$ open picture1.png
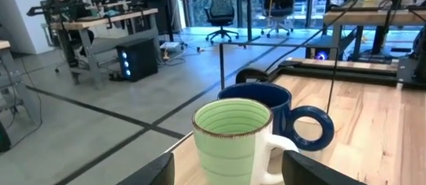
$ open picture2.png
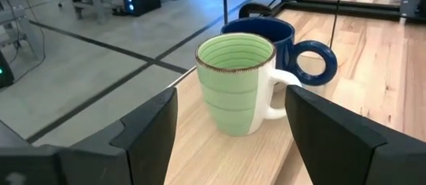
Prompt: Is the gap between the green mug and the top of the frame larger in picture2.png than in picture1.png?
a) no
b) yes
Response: a

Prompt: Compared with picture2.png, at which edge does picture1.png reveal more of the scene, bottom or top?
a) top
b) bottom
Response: a

